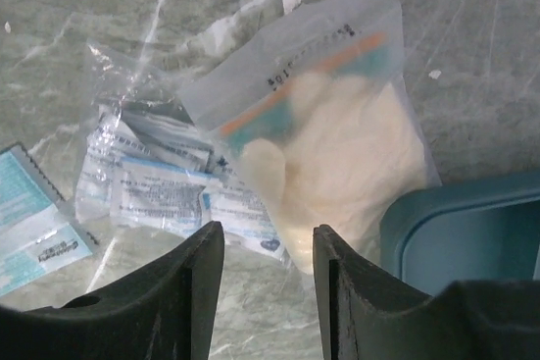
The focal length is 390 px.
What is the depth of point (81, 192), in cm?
16.1
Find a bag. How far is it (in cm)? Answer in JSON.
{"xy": [307, 111], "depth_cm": 15.7}
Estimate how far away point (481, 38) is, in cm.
18.1
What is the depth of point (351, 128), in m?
0.161
